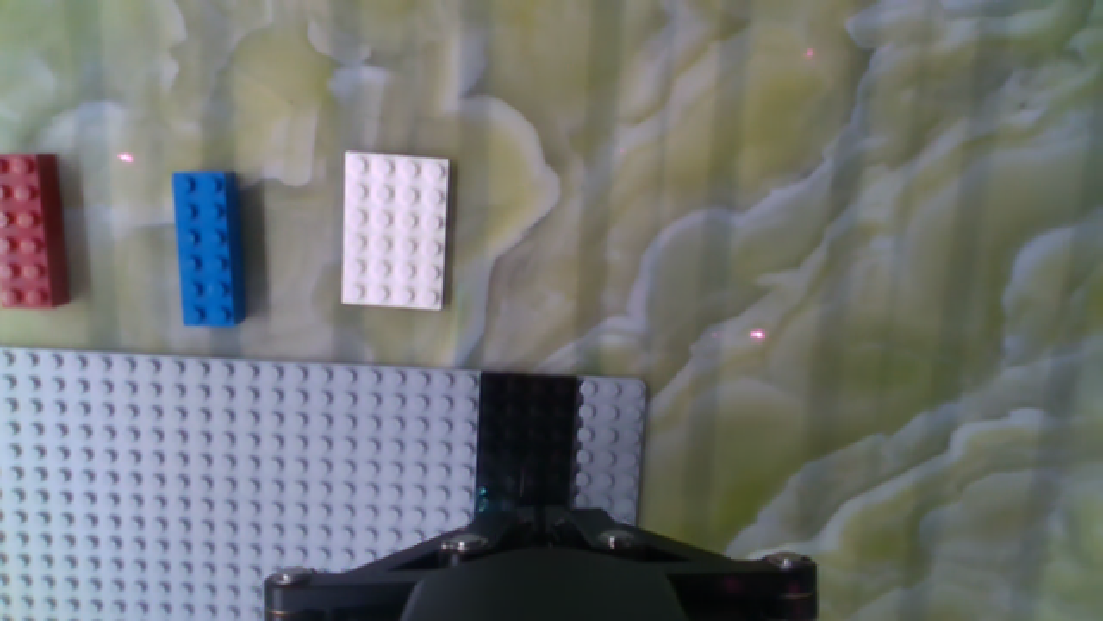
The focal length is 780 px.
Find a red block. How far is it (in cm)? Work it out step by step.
Location: (31, 226)
Endpoints: (34, 156), (34, 307)
Size in pixels = 307 - 156 = 151 px
Actual size: about 4.7 cm
Distance = focal length * actual size / size in pixels = 780 * 4.7 / 151 = 24.3 cm
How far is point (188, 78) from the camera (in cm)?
24.2
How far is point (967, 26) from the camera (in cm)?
24.1
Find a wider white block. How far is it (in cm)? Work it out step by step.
Location: (397, 183)
Endpoints: (392, 306), (397, 156)
Size in pixels = sqrt((397 - 392)^2 + (306 - 156)^2) = 150 px
Actual size: about 4.8 cm
Distance = focal length * actual size / size in pixels = 780 * 4.8 / 150 = 25.0 cm
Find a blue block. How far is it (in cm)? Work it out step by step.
Location: (204, 190)
Endpoints: (204, 172), (216, 325)
Size in pixels = sqrt((216 - 204)^2 + (325 - 172)^2) = 153 px
Actual size: about 4.7 cm
Distance = focal length * actual size / size in pixels = 780 * 4.7 / 153 = 24.0 cm
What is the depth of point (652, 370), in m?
0.260
